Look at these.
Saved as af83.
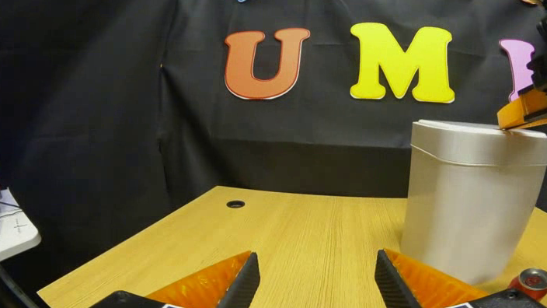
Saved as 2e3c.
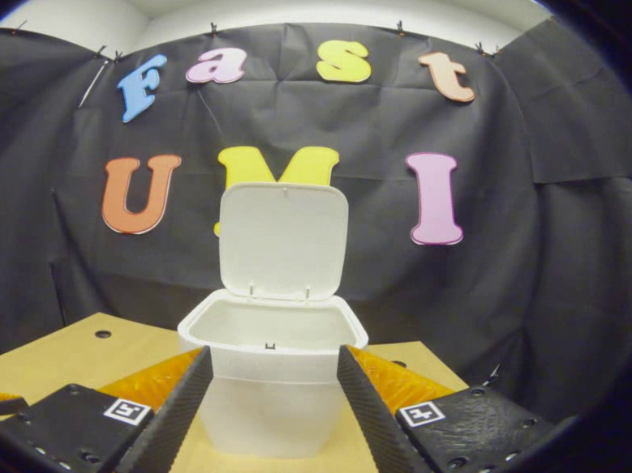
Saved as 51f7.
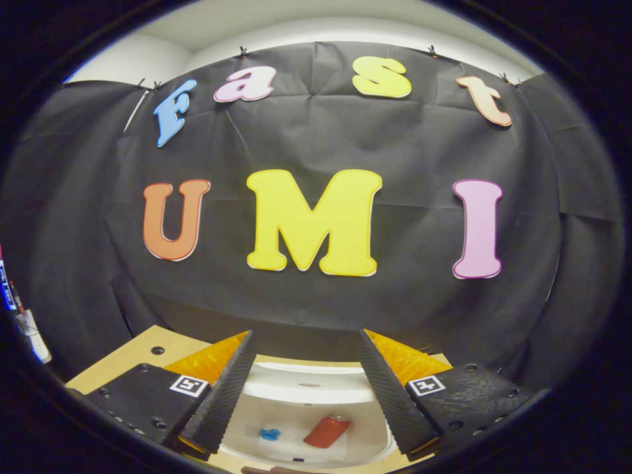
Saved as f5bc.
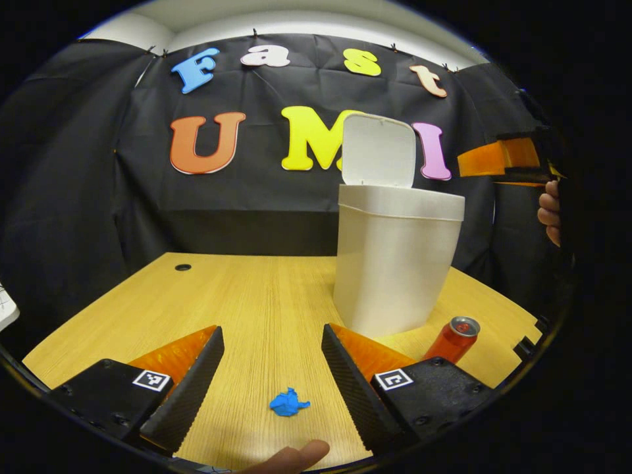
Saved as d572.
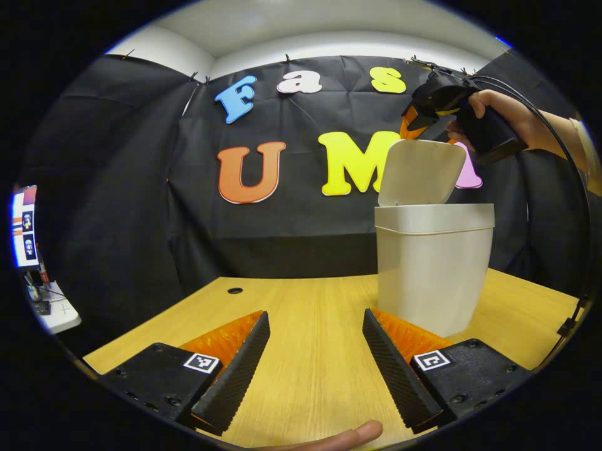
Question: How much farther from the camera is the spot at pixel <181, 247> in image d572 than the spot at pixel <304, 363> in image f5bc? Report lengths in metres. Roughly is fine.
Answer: 0.51

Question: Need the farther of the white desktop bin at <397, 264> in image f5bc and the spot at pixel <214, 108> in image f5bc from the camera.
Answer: spot at pixel <214, 108> in image f5bc

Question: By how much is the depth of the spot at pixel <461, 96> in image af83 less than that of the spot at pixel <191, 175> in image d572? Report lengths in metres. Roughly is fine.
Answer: 0.15

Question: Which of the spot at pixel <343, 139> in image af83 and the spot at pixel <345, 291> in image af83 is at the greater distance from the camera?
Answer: spot at pixel <343, 139> in image af83

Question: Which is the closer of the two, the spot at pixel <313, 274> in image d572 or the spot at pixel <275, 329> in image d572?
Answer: spot at pixel <275, 329> in image d572

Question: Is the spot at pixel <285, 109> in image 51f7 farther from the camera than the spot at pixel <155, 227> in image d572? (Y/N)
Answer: N

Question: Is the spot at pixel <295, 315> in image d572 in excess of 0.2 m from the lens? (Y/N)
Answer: Y

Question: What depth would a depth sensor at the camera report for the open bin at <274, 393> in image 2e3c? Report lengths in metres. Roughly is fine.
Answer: 0.22

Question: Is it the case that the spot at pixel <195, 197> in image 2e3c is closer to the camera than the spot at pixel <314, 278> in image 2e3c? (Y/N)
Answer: N

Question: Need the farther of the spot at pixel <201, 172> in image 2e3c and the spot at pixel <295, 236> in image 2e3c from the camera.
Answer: spot at pixel <201, 172> in image 2e3c

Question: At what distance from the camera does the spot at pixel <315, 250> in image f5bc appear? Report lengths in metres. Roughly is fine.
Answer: 0.74

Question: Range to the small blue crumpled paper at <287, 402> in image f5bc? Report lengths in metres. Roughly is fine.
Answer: 0.17

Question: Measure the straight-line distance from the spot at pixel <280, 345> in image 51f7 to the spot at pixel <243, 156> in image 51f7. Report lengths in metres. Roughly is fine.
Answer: 0.66

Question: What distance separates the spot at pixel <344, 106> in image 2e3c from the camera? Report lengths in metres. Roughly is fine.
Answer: 0.74

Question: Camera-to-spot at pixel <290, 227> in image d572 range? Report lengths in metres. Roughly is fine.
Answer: 0.71

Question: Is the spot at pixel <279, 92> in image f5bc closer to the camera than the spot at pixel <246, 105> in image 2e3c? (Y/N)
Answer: Y

